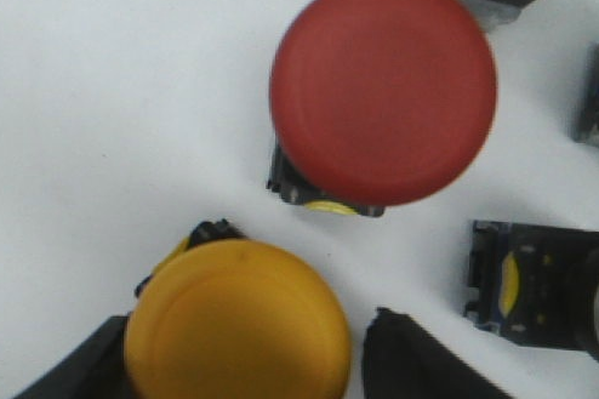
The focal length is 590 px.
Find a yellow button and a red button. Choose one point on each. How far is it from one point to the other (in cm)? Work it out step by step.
Yellow button: at (238, 343), depth ≈ 9.9 cm
Red button: at (383, 80), depth ≈ 9.9 cm
Gap in the image plane ≈ 5.0 cm
Depth gap = 9.9 − 9.9 = 0.0 cm
Total distance = √(gap in the image plane² + depth gap²) = √(5.0² + 0.0²) = 5.0 cm
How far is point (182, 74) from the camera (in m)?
0.174
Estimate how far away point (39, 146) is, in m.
0.173
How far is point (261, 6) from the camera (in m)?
0.174
